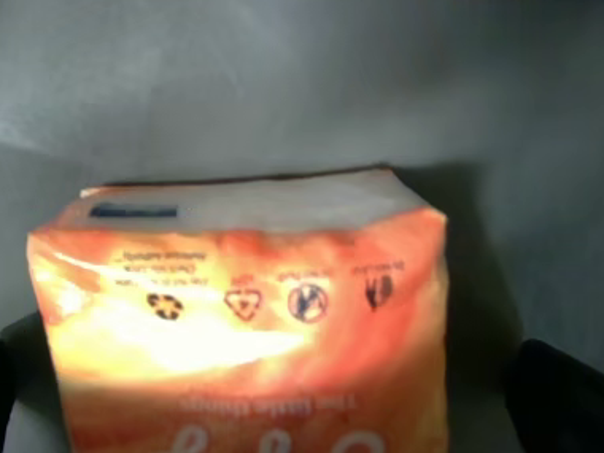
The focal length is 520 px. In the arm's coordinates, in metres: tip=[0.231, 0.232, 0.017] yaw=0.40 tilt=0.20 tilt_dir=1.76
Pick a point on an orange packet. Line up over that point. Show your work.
Orange packet: pixel (240, 337)
Where the gripper would land: (252, 369)
Offset right in the image ~ -0.002 m
Offset up in the image ~ 0.020 m
Image right, in the arm's axes = (cos(yaw), sin(yaw)) = (cos(0.40), sin(0.40)) = (0.921, 0.389)
Image up, in the arm's axes = (-sin(yaw), cos(yaw)) = (-0.389, 0.921)
Move = offset right * image right + offset up * image up = -0.002 * (0.921, 0.389) + 0.020 * (-0.389, 0.921) = (-0.010, 0.018) m
Goal = tip + move = (0.231, 0.232) + (-0.010, 0.018) = (0.221, 0.250) m
Distance to move = sqrt((-0.010)**2 + 0.018**2) = 0.021 m
Lined up before moving (within 0.02 m)? 0.021 >= 0.02, so no
